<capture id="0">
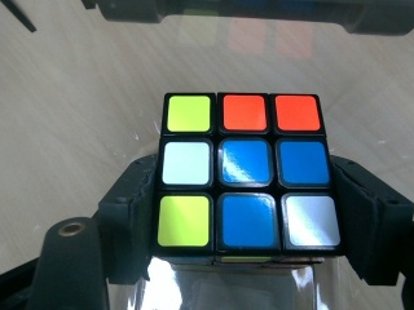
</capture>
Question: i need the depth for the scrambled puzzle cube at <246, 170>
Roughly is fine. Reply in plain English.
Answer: 89 mm.

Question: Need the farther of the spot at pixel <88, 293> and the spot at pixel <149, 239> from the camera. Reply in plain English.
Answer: The spot at pixel <149, 239>, I'd say.

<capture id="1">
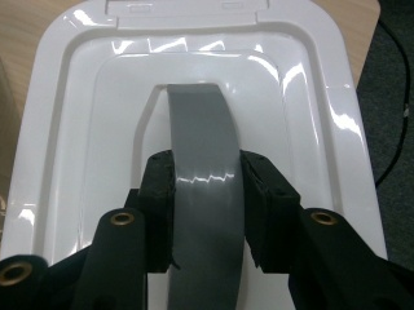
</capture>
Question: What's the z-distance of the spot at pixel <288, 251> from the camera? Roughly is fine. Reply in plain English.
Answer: Depth: 77 mm.

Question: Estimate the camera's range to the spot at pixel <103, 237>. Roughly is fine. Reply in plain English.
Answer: It's 60 mm away.

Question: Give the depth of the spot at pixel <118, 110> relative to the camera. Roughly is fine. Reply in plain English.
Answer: Looks like 148 mm.

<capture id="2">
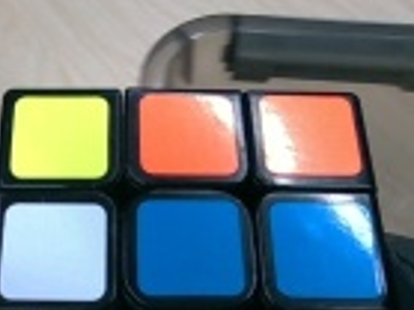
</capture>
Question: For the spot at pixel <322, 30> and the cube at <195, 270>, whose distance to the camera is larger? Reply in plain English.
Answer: The spot at pixel <322, 30>, I'd say.

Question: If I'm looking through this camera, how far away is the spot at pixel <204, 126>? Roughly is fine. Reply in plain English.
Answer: Depth: 102 mm.

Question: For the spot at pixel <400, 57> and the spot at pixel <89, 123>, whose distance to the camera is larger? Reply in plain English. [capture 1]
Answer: The spot at pixel <400, 57>, I'd say.

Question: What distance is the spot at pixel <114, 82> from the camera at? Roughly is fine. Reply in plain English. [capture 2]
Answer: About 418 mm from the camera.

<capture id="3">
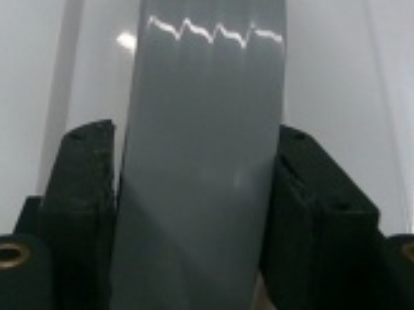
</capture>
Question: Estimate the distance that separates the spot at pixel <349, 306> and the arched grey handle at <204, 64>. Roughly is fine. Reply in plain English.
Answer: 38 mm

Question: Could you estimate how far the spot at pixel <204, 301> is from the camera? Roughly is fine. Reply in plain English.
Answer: About 87 mm from the camera.

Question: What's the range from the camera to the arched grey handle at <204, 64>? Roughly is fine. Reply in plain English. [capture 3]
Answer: About 82 mm from the camera.

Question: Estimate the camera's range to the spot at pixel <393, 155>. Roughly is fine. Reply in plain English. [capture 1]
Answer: That's 1026 mm.

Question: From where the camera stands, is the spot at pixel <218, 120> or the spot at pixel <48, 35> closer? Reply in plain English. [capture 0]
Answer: The spot at pixel <218, 120>, I think.

